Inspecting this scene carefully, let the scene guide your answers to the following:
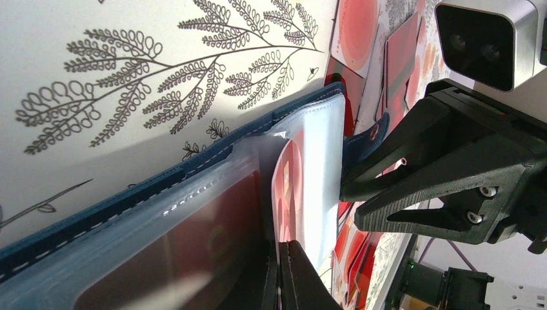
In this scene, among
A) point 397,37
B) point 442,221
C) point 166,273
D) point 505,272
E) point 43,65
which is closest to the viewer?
point 43,65

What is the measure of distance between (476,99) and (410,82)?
12.6 cm

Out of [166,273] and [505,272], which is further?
[505,272]

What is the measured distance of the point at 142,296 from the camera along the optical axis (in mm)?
67

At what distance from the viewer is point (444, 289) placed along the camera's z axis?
1.551ft

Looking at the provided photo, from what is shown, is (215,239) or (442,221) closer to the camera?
(215,239)

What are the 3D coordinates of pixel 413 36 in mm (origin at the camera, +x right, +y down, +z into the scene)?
(126, -107, 252)

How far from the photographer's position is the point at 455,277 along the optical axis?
1.545 feet

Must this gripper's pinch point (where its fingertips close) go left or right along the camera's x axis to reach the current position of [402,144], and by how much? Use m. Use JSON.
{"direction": "right", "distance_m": 0.071}

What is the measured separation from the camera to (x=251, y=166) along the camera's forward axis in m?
0.09

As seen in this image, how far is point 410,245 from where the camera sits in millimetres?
535

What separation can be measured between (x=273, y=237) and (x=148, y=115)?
5.8cm

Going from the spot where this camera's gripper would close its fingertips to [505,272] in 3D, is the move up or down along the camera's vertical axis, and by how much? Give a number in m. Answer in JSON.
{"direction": "down", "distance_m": 0.258}

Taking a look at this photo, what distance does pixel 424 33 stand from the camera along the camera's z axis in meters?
0.29

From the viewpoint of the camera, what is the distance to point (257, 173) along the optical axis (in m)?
0.10

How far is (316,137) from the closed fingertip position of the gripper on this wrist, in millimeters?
53

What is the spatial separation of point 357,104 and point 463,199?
0.259 feet

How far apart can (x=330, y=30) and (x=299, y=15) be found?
0.03 m

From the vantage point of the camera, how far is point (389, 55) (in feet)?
0.67

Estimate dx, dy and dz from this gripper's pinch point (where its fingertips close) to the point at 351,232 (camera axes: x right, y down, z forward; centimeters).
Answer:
(5.7, 2.5, 11.9)

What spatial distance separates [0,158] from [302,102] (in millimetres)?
95

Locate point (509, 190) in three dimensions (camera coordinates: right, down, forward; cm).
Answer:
(11.4, 1.7, 13.4)

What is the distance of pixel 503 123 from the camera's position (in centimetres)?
14.2

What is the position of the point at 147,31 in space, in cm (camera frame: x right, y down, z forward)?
(-2.8, -2.7, 6.2)

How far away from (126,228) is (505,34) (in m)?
0.15

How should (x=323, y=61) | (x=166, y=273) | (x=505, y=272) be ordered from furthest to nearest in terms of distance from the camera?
(x=505, y=272) → (x=323, y=61) → (x=166, y=273)

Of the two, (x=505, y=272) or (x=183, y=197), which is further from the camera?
(x=505, y=272)
